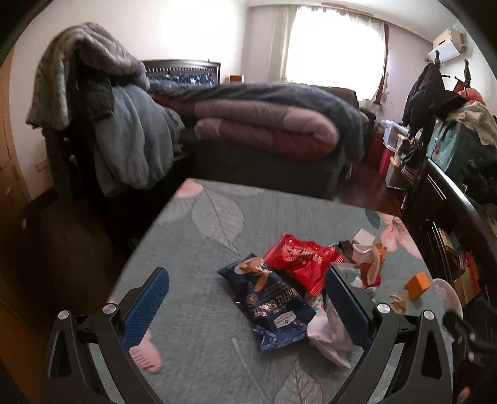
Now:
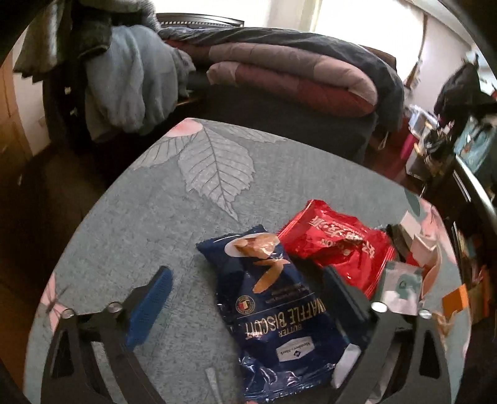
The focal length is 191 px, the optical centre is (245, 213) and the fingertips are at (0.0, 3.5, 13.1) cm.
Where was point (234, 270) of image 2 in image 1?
[241, 281]
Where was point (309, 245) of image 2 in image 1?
[281, 261]
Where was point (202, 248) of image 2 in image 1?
[221, 272]
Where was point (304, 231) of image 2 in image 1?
[278, 254]
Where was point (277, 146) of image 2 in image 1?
[258, 198]
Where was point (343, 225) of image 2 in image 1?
[302, 247]
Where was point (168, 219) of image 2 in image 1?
[194, 256]
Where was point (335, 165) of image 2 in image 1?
[302, 205]
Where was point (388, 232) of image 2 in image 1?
[339, 246]
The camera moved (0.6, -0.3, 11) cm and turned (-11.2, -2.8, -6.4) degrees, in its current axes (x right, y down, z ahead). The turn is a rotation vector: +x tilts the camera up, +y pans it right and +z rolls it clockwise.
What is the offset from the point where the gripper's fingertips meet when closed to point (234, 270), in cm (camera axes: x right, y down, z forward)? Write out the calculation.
Match in image 1: (241, 281)
Lens distortion: too large to triangulate
Estimated depth ≈ 12.3 cm
Right of the camera ≈ -0.8 cm
Down from the camera ≈ 3.8 cm
From the fingertips = (right, down, depth) - fingertips = (-0.8, 3.8, 12.3) - (0.0, 3.5, 13.1) = (-0.8, 0.3, -0.8) cm
Would the fingertips close on that exact spot? yes
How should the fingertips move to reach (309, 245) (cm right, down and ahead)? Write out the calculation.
Match in image 1: (281, 261)
Lens distortion: small
With the camera's turn undone = (281, 261) rotated by (11.2, 2.8, 6.4) degrees = (286, 227)
Shift in x = 286 - 309 = -23 px
Pixels from centre = 286 - 245 = 41 px
Depth = (focal length · move right - pixels from centre · move ahead) / shift = (191 · 0.6 - 41 · 11) / (-23) = (114.6 - 451) / (-23) = -336.4 / (-23) = 14.6 cm
Right of the camera ≈ 5.1 cm
Down from the camera ≈ 2.6 cm
From the fingertips = (right, down, depth) - fingertips = (5.1, 2.6, 14.6) - (0.0, 3.5, 13.1) = (5.1, -0.9, 1.5) cm
Would the fingertips close on that exact spot? no
